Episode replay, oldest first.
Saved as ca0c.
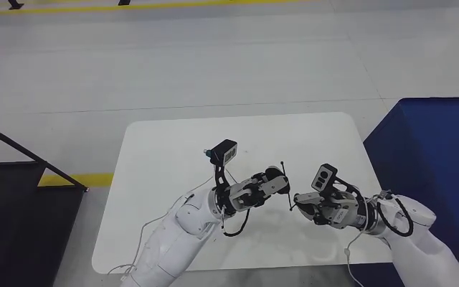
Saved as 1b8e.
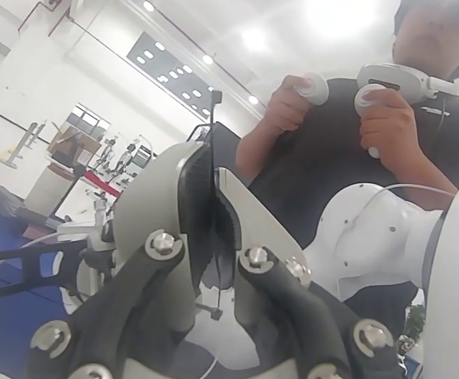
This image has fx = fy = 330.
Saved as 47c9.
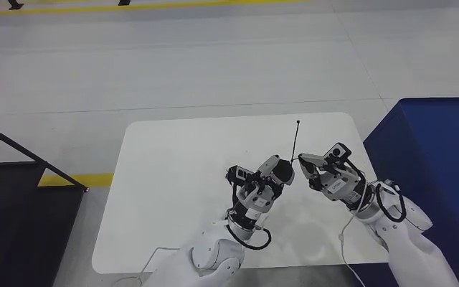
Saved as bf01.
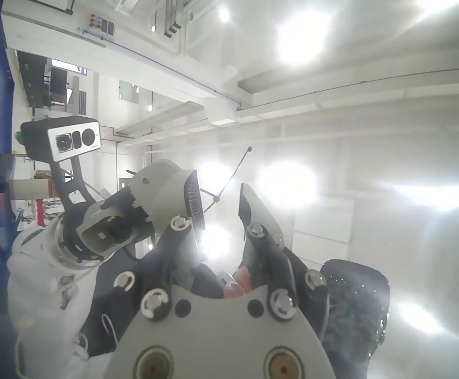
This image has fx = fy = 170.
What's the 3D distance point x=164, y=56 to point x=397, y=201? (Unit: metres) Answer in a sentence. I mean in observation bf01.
The vector from point x=164, y=56 to point x=397, y=201 has a length of 6.06 m.
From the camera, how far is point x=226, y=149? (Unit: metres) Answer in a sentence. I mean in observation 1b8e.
From where the picture was taken, point x=226, y=149 is about 2.09 m away.
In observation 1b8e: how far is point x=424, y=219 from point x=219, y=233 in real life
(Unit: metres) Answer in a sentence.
A straight line from point x=219, y=233 to point x=424, y=219 would be 0.33 m long.
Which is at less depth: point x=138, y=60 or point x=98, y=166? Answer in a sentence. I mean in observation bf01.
Depth-wise, of point x=138, y=60 and point x=98, y=166, the nearer is point x=138, y=60.
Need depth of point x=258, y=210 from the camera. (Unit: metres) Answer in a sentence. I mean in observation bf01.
The distance between the camera and point x=258, y=210 comes out to 0.11 m.
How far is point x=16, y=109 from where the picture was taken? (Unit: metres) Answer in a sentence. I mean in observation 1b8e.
The camera is separated from point x=16, y=109 by 6.39 m.
